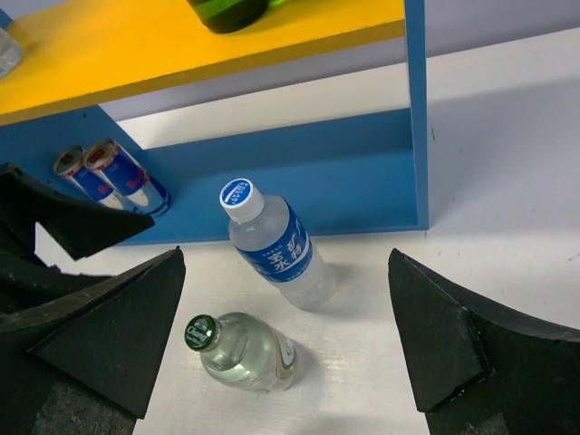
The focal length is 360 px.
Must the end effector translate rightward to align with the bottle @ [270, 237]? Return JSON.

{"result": false}

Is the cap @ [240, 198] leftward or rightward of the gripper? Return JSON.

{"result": "left"}

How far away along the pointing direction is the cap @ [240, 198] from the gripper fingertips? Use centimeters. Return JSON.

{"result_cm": 10.4}

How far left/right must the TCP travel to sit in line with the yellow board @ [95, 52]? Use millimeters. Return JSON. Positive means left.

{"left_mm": 186}

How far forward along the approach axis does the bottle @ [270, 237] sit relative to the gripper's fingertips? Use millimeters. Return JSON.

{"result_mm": 95}

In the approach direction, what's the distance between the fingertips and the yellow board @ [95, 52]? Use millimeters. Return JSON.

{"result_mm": 247}

